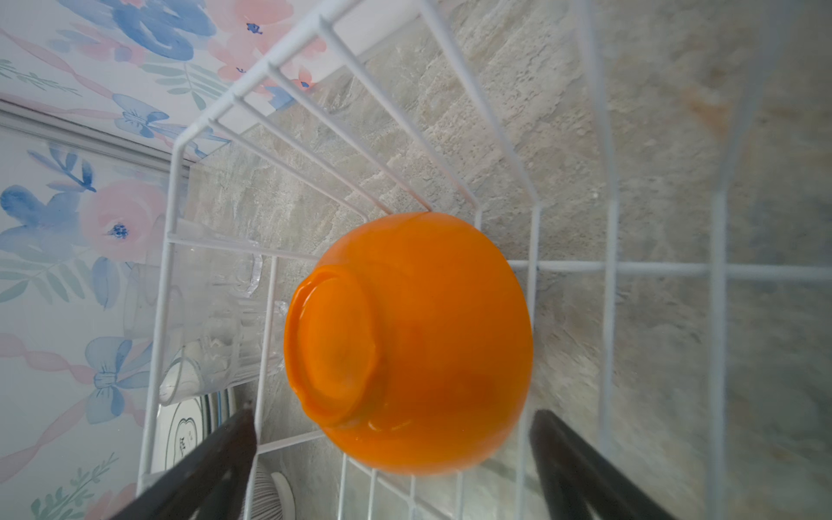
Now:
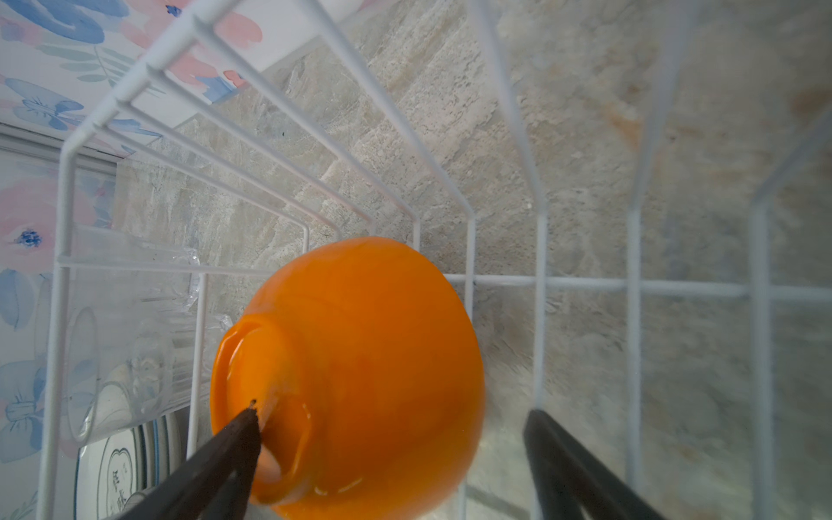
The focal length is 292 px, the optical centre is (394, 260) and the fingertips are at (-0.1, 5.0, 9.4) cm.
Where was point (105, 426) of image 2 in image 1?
[185, 390]
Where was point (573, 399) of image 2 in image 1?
[641, 392]
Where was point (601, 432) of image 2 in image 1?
[674, 428]
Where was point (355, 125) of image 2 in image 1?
[414, 123]
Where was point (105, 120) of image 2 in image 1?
[219, 114]
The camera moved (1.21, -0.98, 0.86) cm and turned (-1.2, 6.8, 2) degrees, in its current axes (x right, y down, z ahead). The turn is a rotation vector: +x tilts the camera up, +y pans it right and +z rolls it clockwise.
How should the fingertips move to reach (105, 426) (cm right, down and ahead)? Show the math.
In image 1: (185, 390)
Lens distortion: small
Corrected for the turn = (185, 390) rotated by (1.2, -6.8, -2) degrees = (135, 404)
Shift in x = 135 - 105 = 30 px
Pixels from centre = 135 - 394 = -259 px
Depth = (focal length · move right - pixels from centre · move ahead) / shift = (292 · 1.21 - (-259) · 0.86) / 30 = (353.32 - (-222.74)) / 30 = 576.06 / 30 = 19.2 cm
Right of the camera ≈ -19.0 cm
Down from the camera ≈ 10.3 cm
From the fingertips = (right, down, depth) - fingertips = (-19.0, 10.3, 19.2) - (-0.1, 5.0, 9.4) = (-18.9, 5.3, 9.8) cm
Is that point where the fingertips would close? no
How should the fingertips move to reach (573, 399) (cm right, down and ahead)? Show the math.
In image 1: (641, 392)
Lens distortion: small
Corrected for the turn = (641, 392) rotated by (1.2, -6.8, -2) degrees = (589, 367)
Shift in y = 367 - 399 = -32 px
Pixels from centre = 367 - 260 = 107 px
Depth = (focal length · move down - pixels from centre · move ahead) / shift = (292 · (-0.98) - 107 · 0.86) / (-32) = (-286.16 - 92.02) / (-32) = -378.18 / (-32) = 11.8 cm
Right of the camera ≈ 7.3 cm
Down from the camera ≈ 5.3 cm
From the fingertips = (right, down, depth) - fingertips = (7.3, 5.3, 11.8) - (-0.1, 5.0, 9.4) = (7.4, 0.3, 2.4) cm
Is that point where the fingertips would close? no
